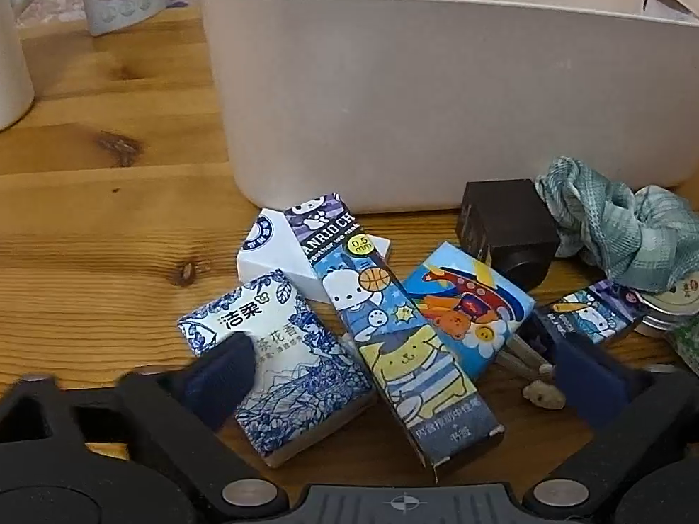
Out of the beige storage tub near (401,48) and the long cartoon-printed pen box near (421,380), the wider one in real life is the beige storage tub.
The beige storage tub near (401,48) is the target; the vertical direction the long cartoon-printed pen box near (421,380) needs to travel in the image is up.
